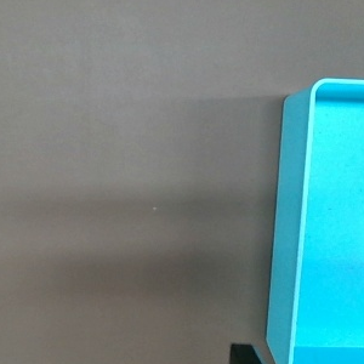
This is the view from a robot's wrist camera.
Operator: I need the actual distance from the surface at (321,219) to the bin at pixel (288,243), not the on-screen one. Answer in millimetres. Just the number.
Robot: 82
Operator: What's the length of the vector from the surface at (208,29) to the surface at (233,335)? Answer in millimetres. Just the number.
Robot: 357
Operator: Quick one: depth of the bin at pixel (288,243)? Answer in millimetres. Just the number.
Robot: 505
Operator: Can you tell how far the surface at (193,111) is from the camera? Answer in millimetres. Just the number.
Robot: 530
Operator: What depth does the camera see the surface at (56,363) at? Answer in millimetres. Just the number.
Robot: 552
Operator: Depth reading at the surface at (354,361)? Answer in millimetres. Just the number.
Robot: 569
